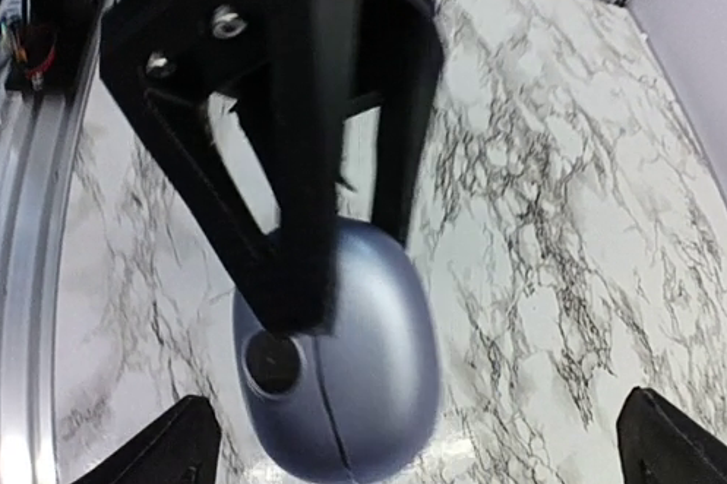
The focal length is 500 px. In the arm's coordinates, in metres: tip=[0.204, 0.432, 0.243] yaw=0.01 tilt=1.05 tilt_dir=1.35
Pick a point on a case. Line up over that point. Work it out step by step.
Case: at (348, 367)
Going straight down, the gripper lands at: (417, 429)
Offset right in the picture: about -0.015 m
Offset up in the picture: about 0.012 m
Picture right, in the arm's axes = (cos(yaw), sin(yaw)) = (cos(0.01), sin(0.01)) = (1.000, 0.010)
Picture up, in the arm's axes = (-sin(yaw), cos(yaw)) = (-0.010, 1.000)
Move = offset right * picture right + offset up * picture up = -0.015 * (1.000, 0.010) + 0.012 * (-0.010, 1.000) = (-0.015, 0.012) m
Target = tip + move = (0.204, 0.432) + (-0.015, 0.012) = (0.189, 0.444) m
Length of the move = sqrt((-0.015)^2 + 0.012^2) = 0.019 m
Lined up before the move (within 0.02 m)? 0.019 < 0.02, so yes
